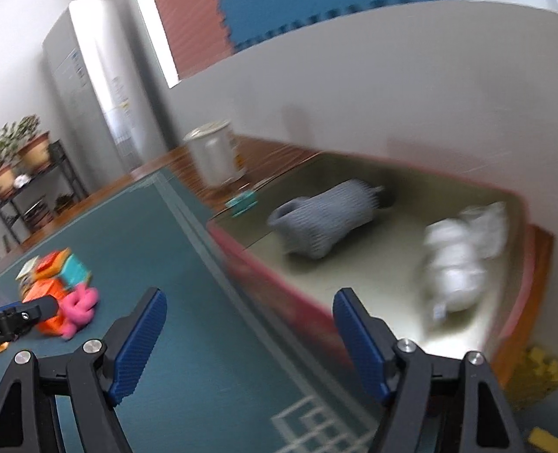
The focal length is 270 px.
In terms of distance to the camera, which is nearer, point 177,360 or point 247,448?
point 247,448

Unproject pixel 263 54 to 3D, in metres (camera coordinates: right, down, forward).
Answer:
(-0.023, -0.344, 0.458)

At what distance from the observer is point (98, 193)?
0.705m

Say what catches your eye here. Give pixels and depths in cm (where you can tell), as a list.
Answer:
- grey knitted roll (324,224): 23.0 cm
- clear plastic bag (459,263)

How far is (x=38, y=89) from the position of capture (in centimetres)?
106.8

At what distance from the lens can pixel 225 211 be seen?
0.258 metres

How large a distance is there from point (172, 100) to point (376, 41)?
118.3 cm

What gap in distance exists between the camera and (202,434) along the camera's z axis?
0.462 feet

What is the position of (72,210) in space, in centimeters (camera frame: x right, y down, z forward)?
(-64.0, -4.5, 65.8)

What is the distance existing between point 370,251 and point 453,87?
205 mm

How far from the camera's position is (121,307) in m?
0.268

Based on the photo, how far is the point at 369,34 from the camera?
0.265 meters

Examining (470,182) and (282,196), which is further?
(282,196)

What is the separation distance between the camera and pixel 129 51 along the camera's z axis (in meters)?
1.119

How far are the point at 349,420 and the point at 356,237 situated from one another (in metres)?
0.170

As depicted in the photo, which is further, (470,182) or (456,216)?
(456,216)

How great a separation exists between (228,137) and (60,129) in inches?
65.57

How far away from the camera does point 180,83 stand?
0.955m
